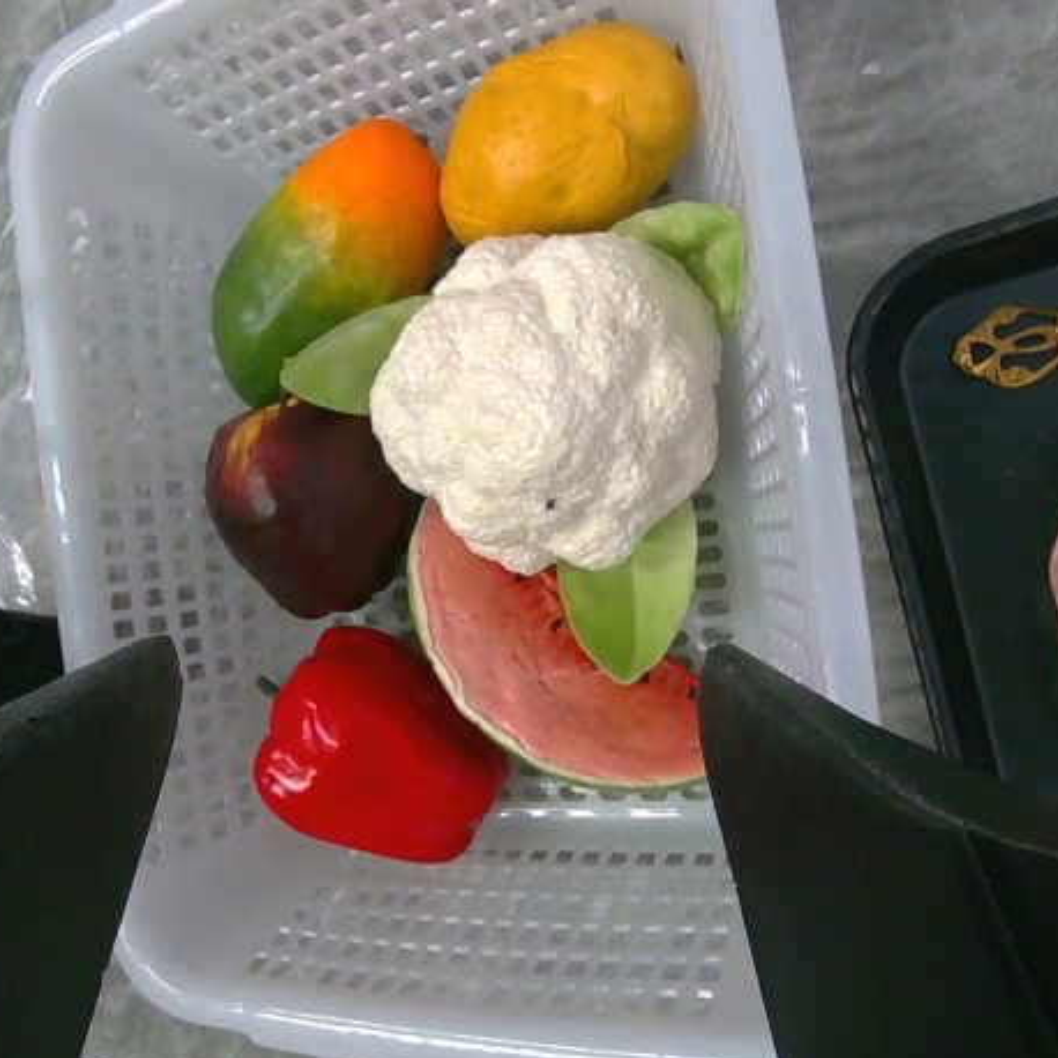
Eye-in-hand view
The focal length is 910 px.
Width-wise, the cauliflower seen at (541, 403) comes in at 103 mm.
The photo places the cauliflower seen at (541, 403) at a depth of 258 mm.
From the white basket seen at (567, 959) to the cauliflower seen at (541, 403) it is 173 mm.
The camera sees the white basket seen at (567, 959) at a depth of 284 mm.
